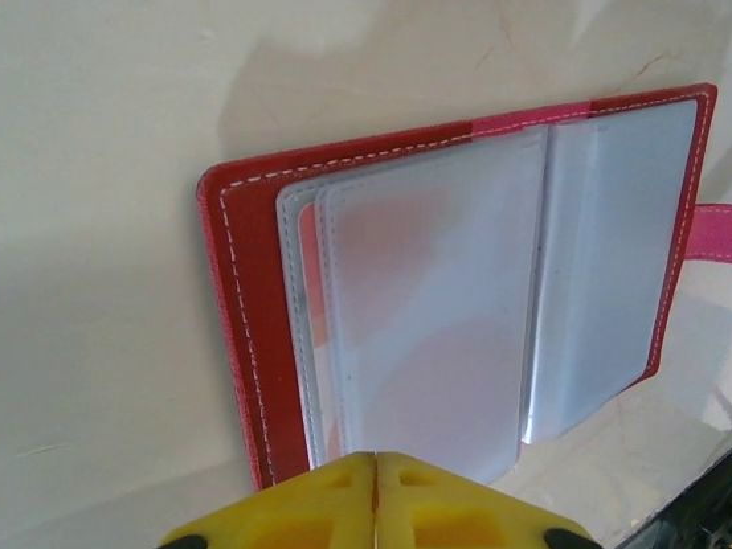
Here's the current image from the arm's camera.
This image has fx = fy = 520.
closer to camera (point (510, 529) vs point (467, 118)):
point (510, 529)
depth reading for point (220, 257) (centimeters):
8.3
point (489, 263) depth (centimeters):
11.5
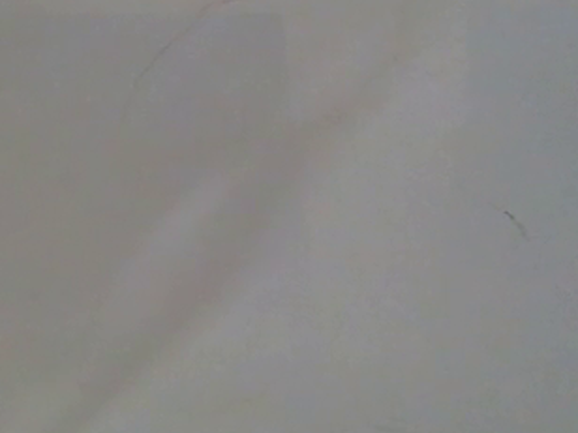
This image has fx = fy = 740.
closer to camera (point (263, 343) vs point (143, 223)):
point (263, 343)
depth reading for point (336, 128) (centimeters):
23.7
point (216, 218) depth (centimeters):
21.6
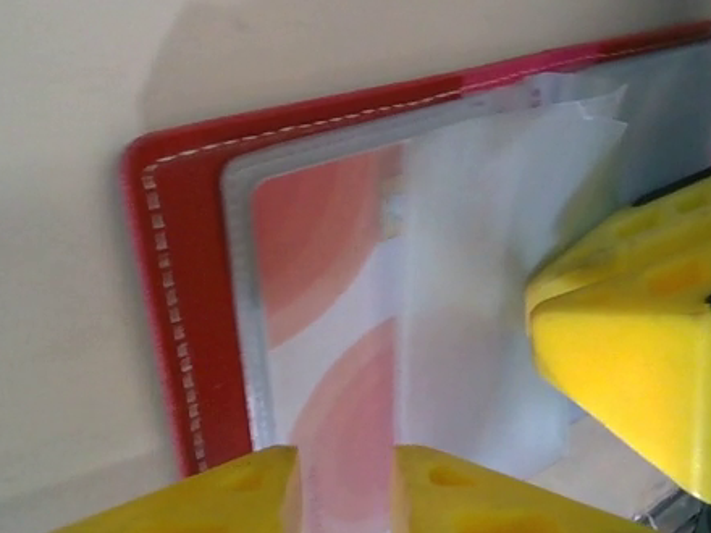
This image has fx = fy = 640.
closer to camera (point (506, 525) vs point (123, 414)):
point (506, 525)
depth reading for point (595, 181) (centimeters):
13.9
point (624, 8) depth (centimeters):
13.3
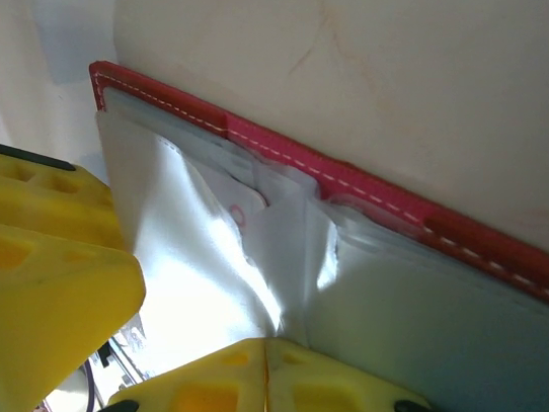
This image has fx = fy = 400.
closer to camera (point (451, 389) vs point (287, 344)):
point (451, 389)
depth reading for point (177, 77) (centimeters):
8.7
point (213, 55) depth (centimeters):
7.5
